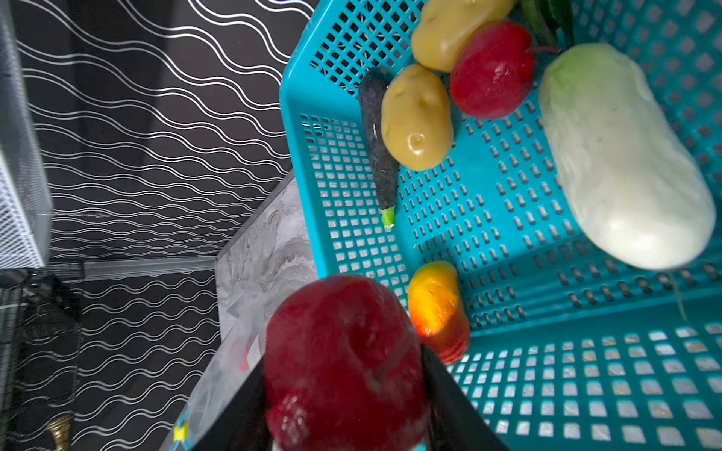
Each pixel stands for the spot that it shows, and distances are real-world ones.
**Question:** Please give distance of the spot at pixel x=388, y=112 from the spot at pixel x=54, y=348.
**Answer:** Straight line: 84cm.

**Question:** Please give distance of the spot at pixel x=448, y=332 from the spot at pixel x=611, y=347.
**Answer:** Straight line: 10cm.

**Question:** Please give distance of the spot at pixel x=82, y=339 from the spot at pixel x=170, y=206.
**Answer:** Straight line: 38cm.

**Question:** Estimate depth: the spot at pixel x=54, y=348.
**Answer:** It's 55cm away.

